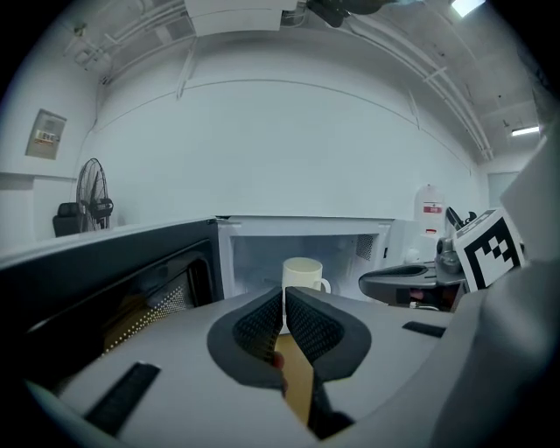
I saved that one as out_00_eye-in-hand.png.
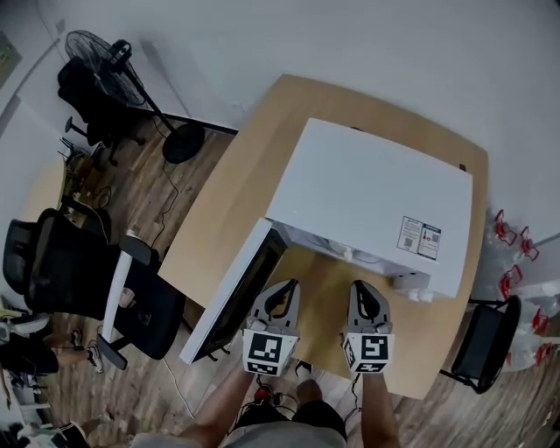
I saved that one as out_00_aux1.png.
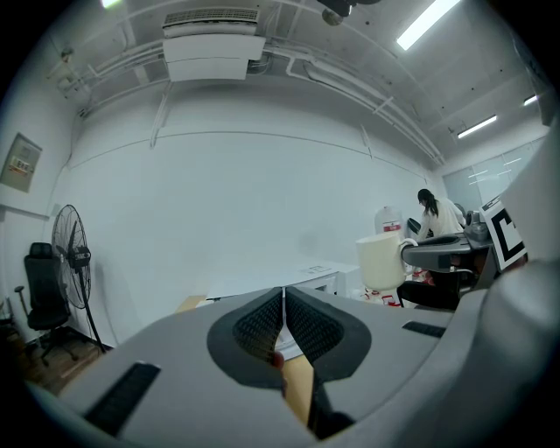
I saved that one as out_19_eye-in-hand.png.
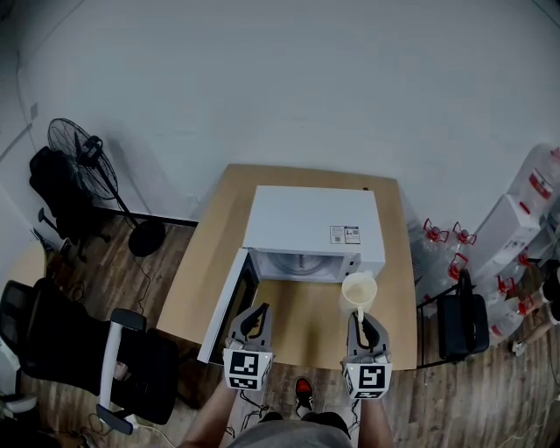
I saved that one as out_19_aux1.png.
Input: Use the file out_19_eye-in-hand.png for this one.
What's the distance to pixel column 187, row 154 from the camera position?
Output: 88.3 cm
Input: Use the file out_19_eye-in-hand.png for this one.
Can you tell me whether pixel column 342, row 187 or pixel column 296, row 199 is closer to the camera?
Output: pixel column 296, row 199
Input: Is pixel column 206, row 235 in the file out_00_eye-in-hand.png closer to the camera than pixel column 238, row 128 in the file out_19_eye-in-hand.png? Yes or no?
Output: yes
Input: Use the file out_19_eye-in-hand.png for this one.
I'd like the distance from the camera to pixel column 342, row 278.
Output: 33.8 cm
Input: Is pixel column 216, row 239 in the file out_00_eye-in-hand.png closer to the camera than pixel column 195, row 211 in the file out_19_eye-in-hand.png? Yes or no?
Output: yes
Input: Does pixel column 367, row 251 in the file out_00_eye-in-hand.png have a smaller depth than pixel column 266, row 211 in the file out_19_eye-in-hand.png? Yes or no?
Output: yes
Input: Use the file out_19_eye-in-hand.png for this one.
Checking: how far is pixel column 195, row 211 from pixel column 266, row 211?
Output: 53.7 cm
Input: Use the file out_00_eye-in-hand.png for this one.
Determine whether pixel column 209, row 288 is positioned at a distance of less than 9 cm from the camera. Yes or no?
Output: no
